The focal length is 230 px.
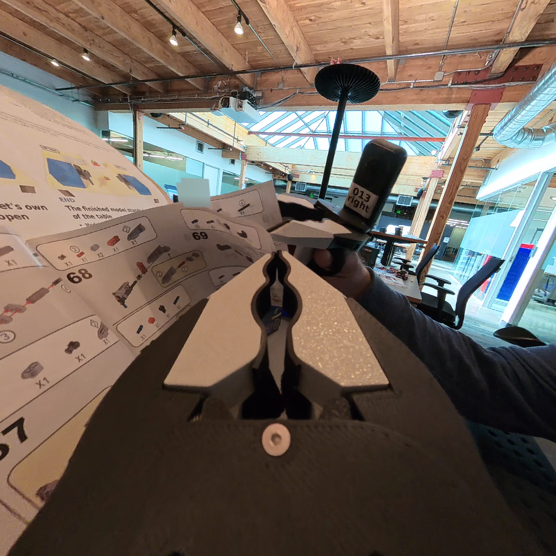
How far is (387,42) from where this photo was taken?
2.816 m

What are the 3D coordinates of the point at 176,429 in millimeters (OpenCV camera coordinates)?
(-22, 33, 51)

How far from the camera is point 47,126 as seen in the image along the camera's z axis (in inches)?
8.03

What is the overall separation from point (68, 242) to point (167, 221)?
5.9 cm

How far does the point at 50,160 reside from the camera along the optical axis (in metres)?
0.176

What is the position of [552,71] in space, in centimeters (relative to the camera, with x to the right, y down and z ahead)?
(250.0, -187.9, 212.8)

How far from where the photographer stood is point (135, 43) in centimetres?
369.1

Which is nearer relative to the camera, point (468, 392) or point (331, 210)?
point (331, 210)

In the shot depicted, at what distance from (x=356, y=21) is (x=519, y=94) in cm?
229.4

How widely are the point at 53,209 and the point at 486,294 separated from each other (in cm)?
581.4

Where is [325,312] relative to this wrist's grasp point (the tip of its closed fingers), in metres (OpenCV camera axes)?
(0.018, 0.028, -0.064)

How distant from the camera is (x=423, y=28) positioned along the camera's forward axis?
287.2 cm

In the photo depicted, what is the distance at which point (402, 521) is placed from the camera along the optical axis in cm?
3.9

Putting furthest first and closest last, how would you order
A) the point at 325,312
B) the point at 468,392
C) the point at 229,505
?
the point at 468,392
the point at 325,312
the point at 229,505

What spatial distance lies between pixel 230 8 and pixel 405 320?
4.621 m

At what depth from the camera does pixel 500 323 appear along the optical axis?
3.448 metres

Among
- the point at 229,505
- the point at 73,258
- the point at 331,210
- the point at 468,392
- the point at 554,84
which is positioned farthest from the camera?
the point at 554,84

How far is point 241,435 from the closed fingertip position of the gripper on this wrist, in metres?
0.113

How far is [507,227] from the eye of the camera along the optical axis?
4505 mm

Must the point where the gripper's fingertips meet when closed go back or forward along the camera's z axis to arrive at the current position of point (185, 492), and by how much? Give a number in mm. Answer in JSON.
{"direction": "back", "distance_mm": 109}

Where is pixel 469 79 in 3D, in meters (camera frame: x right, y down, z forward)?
(2.613, -2.712, 3.187)

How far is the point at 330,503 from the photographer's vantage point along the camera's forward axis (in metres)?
0.041

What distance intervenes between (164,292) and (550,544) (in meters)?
0.462

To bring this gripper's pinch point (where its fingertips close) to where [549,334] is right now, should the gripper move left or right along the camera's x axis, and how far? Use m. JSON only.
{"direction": "right", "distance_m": 3.469}

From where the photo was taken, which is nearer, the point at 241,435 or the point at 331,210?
the point at 241,435

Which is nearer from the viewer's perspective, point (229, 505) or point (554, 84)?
point (229, 505)

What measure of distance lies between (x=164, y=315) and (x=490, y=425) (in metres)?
0.451
